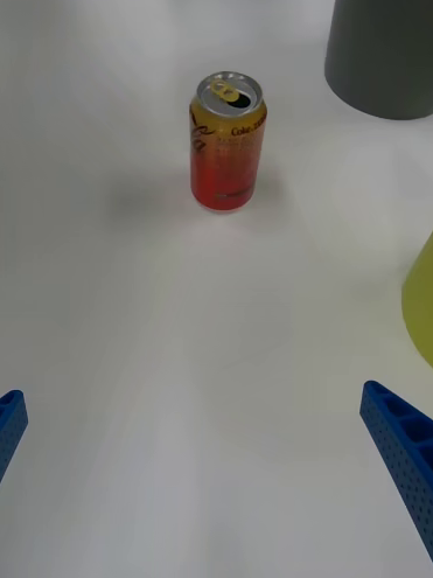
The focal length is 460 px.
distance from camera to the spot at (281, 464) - 0.359 m
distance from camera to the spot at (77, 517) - 0.330 m
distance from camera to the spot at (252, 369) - 0.392 m
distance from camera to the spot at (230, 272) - 0.433 m
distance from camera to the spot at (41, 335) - 0.391 m
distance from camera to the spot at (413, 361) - 0.405 m
